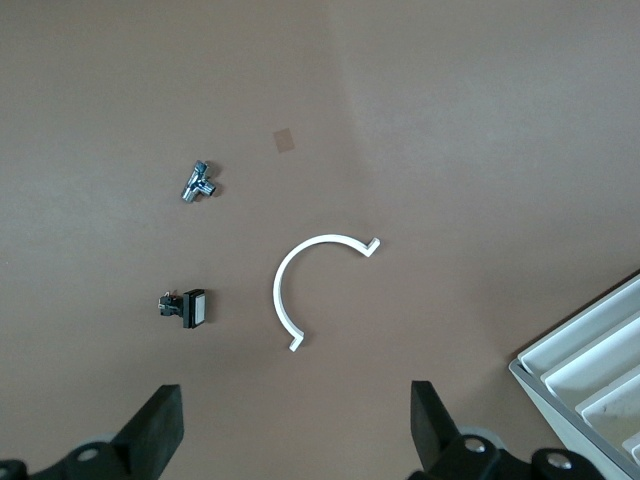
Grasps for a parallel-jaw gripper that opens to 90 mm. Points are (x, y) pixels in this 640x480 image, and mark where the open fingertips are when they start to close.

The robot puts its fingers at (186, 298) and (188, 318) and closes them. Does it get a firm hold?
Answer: No

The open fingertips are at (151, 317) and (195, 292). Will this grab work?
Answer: No

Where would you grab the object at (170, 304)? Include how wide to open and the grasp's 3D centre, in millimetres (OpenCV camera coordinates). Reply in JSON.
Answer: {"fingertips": [[181, 280], [193, 335]], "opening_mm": 81, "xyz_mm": [-196, 92, 560]}

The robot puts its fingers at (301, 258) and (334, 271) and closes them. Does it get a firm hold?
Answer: No

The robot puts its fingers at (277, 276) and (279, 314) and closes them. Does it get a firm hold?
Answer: No

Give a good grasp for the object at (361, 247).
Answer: [[279, 252], [296, 265]]

